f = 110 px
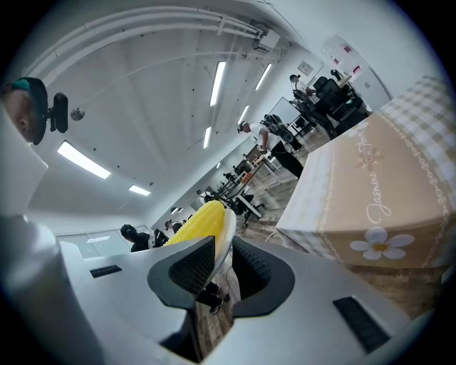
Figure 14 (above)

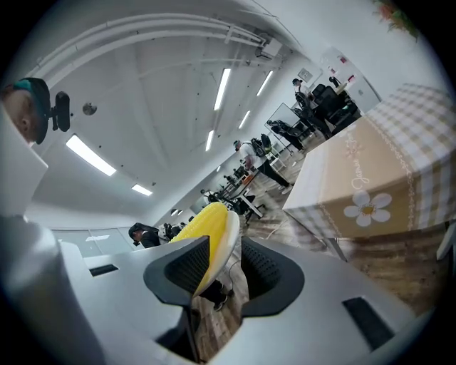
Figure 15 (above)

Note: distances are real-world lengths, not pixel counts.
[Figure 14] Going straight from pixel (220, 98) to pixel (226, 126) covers 6.8 ft.
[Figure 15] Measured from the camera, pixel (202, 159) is 17.5 ft away.
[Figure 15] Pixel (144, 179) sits 12.6 ft from the camera.
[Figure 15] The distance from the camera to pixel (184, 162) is 16.7 ft.
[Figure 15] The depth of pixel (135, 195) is 12.4 ft.
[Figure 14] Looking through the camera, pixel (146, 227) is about 12.6 ft away.
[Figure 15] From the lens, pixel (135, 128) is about 7.1 ft away.
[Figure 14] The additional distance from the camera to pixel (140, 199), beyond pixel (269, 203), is 5.6 ft.
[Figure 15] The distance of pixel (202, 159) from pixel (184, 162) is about 3.0 ft.
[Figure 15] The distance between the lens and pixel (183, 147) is 14.4 ft.
